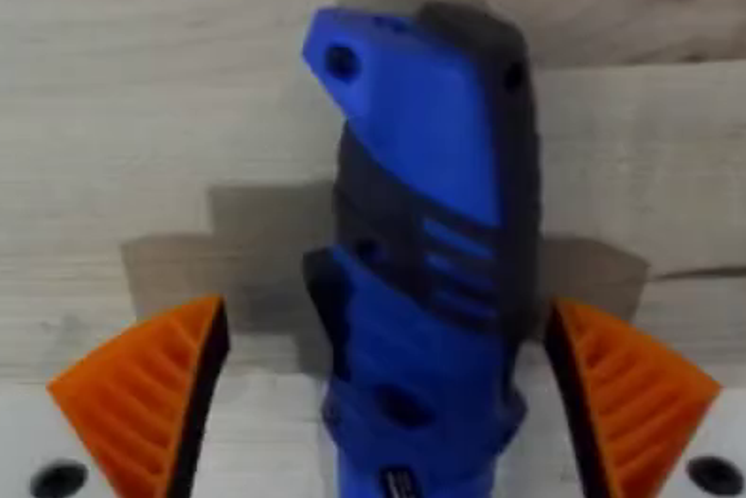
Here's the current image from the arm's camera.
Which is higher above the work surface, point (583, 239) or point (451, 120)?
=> point (451, 120)
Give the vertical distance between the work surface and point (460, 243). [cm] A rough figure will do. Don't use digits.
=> four centimetres
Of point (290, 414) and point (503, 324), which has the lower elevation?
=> point (290, 414)
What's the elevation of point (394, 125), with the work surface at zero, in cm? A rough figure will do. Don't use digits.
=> four centimetres
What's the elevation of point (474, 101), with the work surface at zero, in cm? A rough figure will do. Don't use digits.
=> four centimetres
